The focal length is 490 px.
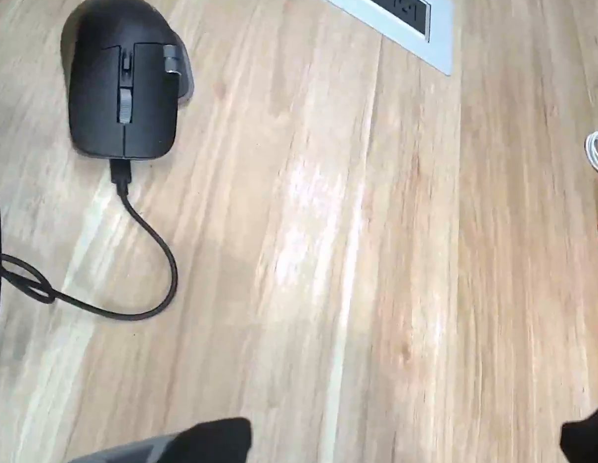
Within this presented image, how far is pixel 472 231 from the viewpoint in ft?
1.37

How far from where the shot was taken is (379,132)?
0.41 m

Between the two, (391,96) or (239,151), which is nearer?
(239,151)

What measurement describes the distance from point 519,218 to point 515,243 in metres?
0.03

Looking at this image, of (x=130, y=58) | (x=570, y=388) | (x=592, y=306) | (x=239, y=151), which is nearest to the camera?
(x=130, y=58)

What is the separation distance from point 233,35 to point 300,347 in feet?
0.78

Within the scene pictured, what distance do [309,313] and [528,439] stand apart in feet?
0.73

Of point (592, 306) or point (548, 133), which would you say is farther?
point (548, 133)

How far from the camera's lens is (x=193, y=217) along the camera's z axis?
311mm

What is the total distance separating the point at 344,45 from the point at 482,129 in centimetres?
16.5

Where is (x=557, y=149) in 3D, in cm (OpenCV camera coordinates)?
(30.6, -10.7, 54.3)

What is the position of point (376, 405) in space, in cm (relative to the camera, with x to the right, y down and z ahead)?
(4.8, 11.6, 31.1)

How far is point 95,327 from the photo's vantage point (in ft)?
0.86

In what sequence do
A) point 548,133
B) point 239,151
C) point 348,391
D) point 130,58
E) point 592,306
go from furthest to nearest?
1. point 548,133
2. point 592,306
3. point 239,151
4. point 348,391
5. point 130,58

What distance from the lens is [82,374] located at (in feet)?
0.82

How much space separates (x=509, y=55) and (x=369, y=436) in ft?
1.62

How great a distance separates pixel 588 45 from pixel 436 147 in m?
0.49

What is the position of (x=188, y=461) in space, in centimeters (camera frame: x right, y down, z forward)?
(-2.2, 4.2, 8.9)

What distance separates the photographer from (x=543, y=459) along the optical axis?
0.36 meters

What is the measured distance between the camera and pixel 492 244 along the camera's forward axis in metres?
0.42

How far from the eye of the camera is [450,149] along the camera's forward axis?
1.469 feet

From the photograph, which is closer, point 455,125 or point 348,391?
point 348,391

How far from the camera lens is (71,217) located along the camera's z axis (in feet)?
0.92
